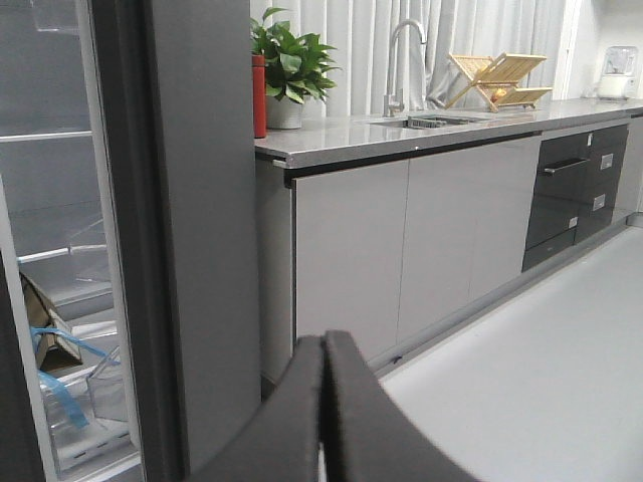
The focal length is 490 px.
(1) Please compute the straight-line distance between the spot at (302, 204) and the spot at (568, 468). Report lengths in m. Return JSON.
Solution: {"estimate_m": 1.10}
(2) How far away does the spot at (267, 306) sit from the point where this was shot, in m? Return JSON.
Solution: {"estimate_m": 1.32}
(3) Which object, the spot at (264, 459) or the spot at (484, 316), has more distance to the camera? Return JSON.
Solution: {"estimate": "spot at (484, 316)"}
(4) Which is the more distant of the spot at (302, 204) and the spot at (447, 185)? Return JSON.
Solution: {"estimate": "spot at (447, 185)"}
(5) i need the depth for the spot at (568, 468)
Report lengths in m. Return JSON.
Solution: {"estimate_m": 1.45}
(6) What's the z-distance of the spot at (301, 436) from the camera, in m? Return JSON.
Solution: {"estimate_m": 0.07}
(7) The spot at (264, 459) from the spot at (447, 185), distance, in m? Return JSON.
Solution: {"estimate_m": 1.72}
